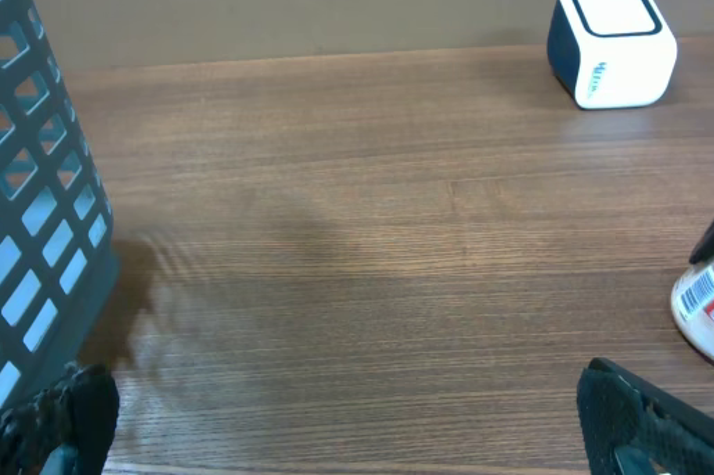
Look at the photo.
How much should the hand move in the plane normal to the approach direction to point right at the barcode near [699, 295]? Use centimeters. Move the gripper 18.6 centimeters right and 6.5 centimeters down.
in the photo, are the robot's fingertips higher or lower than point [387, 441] The robot's fingertips are higher in the photo.
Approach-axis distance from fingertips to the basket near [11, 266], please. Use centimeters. About 10.5 centimeters.
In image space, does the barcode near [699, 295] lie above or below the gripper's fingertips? In the image, the barcode near [699, 295] is above the gripper's fingertips.
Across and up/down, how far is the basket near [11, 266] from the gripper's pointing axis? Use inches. In the tool frame, pointing the fingers straight at the basket near [11, 266] calls for a shift of 6.1 inches left and 1.4 inches down.
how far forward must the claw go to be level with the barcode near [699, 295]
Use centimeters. The barcode near [699, 295]: 12.6 centimeters.
